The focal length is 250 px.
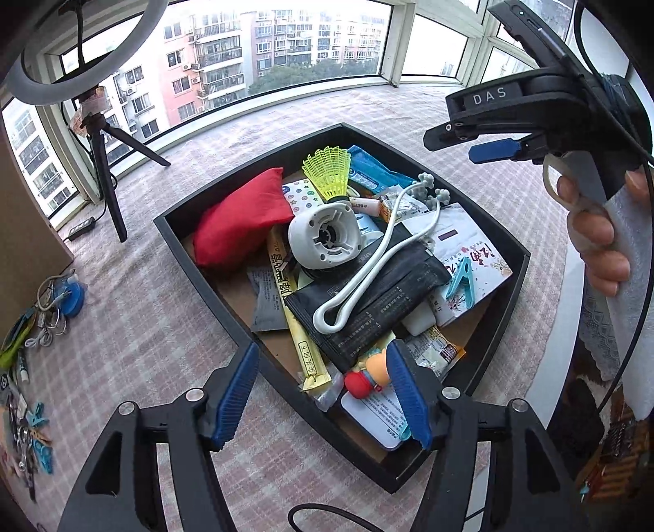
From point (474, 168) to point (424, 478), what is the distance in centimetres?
52.6

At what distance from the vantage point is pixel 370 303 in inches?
8.02

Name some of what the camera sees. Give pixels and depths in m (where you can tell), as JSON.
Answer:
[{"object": "black packet", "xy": [380, 303], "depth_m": 0.204}, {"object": "ring-light tripod", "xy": [104, 172]}, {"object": "black tray", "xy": [204, 262], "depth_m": 0.229}, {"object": "red pouch", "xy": [241, 221], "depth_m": 0.216}, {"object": "yellow shuttlecock", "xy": [329, 170], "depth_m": 0.272}, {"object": "white looped massager", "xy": [359, 273], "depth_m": 0.203}]

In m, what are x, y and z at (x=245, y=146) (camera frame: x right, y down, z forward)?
(-0.137, -0.231, 0.384)

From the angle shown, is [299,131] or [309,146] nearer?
[309,146]

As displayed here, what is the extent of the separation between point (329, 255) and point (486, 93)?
0.162 m

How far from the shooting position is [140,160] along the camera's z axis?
0.351 m

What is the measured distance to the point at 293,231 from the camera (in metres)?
0.199

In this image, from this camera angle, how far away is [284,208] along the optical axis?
0.226 meters

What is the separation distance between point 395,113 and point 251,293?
55.2 centimetres

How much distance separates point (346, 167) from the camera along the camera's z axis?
0.273 metres

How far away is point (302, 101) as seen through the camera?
1.631ft

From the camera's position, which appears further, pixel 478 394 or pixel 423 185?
pixel 423 185

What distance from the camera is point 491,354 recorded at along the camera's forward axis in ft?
0.607

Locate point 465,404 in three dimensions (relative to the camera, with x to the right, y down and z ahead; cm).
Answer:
(4.7, 4.2, 6.5)

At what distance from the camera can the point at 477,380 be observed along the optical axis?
0.173 metres

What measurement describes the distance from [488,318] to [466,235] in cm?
10.0

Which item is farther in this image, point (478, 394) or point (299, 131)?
point (299, 131)
